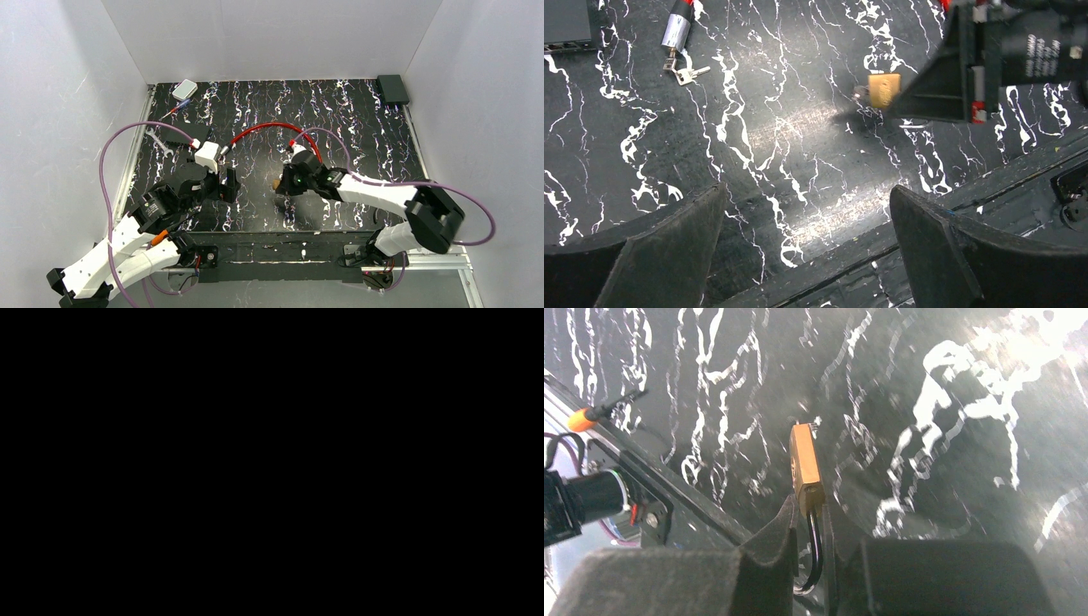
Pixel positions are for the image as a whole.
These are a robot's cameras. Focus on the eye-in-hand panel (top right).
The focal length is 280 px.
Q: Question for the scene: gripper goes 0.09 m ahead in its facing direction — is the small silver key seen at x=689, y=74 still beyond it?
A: Yes
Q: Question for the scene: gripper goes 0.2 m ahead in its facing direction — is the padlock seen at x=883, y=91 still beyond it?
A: No
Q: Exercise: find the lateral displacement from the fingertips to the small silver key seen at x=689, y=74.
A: 14.6 cm to the left
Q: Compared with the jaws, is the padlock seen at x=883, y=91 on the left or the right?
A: Right
